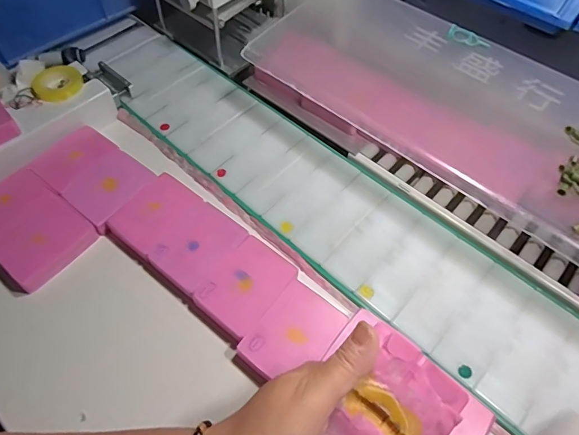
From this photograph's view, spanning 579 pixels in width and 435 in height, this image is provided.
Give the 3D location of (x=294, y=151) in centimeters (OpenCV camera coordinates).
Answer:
(0.5, -7.5, 49.1)

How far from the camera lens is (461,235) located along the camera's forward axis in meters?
0.445

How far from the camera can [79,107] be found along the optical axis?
0.473m

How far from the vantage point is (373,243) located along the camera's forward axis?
0.428m

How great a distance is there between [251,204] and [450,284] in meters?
0.200

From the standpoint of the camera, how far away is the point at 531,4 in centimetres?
41.1

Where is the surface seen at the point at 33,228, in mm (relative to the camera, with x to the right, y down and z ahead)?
(-244, 9, 420)

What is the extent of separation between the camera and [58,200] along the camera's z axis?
17.03 inches

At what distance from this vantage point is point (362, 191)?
1.515ft

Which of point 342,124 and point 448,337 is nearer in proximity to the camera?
point 448,337

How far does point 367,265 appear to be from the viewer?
0.413 m

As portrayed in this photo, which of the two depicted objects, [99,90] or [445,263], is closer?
[445,263]

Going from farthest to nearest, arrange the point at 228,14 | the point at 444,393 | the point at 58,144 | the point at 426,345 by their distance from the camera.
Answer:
the point at 228,14 > the point at 58,144 > the point at 426,345 > the point at 444,393

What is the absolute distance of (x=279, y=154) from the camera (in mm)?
487

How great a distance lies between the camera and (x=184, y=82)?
54.2 cm

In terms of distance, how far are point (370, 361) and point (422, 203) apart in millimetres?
238

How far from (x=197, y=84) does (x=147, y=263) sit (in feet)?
0.801

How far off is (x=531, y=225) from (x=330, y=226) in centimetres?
19.8

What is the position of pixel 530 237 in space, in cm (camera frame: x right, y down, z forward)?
(23.4, 1.7, 45.0)

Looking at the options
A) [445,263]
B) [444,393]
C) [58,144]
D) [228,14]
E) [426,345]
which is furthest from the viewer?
[228,14]

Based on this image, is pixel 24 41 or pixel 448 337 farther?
pixel 24 41

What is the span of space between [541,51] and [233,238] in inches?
20.81

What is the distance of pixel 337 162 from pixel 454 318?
19.2 centimetres
